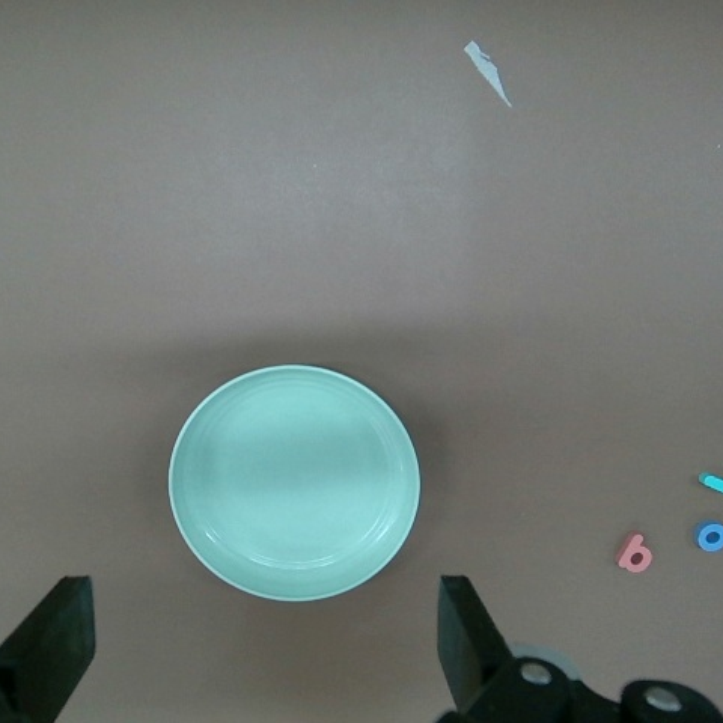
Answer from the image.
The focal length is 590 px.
Measured from the fingertips, the green plate located at (294, 473) is 31.7 centimeters away.
